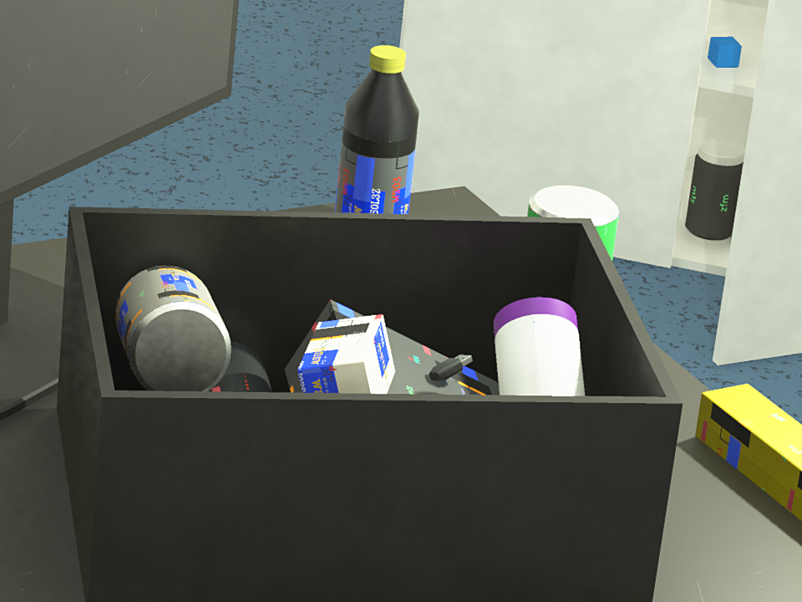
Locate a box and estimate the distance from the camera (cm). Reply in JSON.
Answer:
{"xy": [347, 358], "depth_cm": 229.7}

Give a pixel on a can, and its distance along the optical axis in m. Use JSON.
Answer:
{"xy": [172, 331], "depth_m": 2.392}

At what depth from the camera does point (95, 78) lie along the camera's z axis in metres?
2.632

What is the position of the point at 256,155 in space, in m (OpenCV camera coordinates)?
(-0.209, -0.211, 4.808)

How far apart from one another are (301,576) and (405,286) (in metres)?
0.323

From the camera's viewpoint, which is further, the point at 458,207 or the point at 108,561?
the point at 458,207

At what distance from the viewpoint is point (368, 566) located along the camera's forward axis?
2.307 m

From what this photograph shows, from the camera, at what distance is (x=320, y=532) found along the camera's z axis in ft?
7.509

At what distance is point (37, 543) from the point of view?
236.8cm

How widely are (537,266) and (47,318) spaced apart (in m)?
0.405

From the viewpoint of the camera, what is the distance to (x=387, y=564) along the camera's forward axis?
230.9 centimetres

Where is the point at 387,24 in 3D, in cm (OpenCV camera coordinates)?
(-2.2, -44.2, 532.4)

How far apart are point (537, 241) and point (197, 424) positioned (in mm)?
412

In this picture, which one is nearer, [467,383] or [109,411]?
[109,411]

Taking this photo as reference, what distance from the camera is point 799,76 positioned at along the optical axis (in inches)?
164.83

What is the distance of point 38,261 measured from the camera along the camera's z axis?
109.43 inches

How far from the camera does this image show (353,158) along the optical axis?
2835 mm

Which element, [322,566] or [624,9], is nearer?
[322,566]

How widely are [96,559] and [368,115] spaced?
66.3cm
